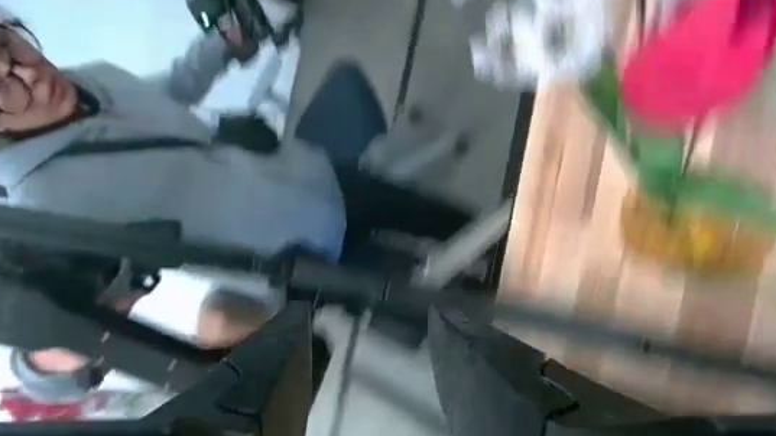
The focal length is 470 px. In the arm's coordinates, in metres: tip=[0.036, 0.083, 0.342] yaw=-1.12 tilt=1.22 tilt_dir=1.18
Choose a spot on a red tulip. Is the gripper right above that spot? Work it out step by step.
Red tulip: at (694, 70)
Spot straight below the gripper: right of the image
Offset right in the image ≈ 0.057 m (measured in the arm's xy plane; from this camera angle, the point appears left of the landing spot)
Offset up in the image ≈ 0.054 m
Image right, in the arm's axes = (cos(yaw), sin(yaw)) = (cos(-1.12), sin(-1.12)) = (0.436, -0.900)
Image up, in the arm's axes = (-sin(yaw), cos(yaw)) = (0.900, 0.436)
Move = offset right × image right + offset up × image up = 0.057 × (0.436, -0.900) + 0.054 × (0.900, 0.436) = (0.073, -0.028) m
Target = tip + move = (0.036, 0.083) + (0.073, -0.028) = (0.109, 0.055) m
Length of the move = √(0.073² + (-0.028)²) = 0.078 m
Lined up (within 0.02 m)? 0.078 ≥ 0.02, so no
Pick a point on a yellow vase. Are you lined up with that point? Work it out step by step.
Yellow vase: at (694, 241)
Spot straight below the gripper: right of the image
Offset right in the image ≈ -0.038 m
Offset up in the image ≈ 0.091 m
Image right, in the arm's axes = (cos(yaw), sin(yaw)) = (cos(-1.12), sin(-1.12)) = (0.436, -0.900)
Image up, in the arm's axes = (-sin(yaw), cos(yaw)) = (0.900, 0.436)
Move = offset right × image right + offset up × image up = -0.038 × (0.436, -0.900) + 0.091 × (0.900, 0.436) = (0.065, 0.074) m
Target = tip + move = (0.036, 0.083) + (0.065, 0.074) = (0.101, 0.157) m
Length of the move = √(0.065² + 0.074²) = 0.098 m
Lined up (within 0.02 m)? 0.098 ≥ 0.02, so no
